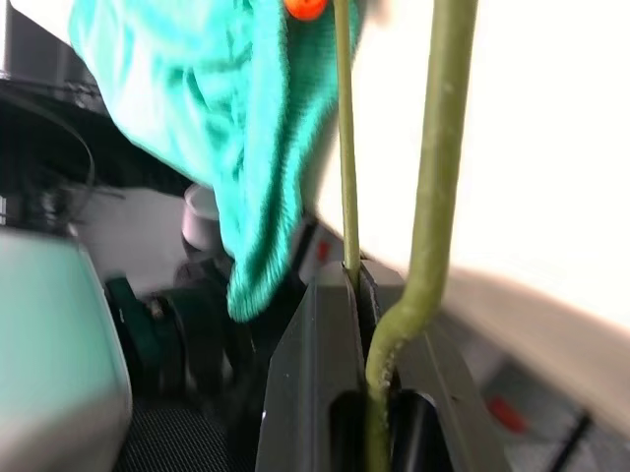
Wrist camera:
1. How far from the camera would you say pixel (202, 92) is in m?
0.168
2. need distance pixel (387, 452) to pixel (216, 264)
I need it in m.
0.282
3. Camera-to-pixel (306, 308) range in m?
0.072
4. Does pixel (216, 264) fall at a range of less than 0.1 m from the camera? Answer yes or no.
No.
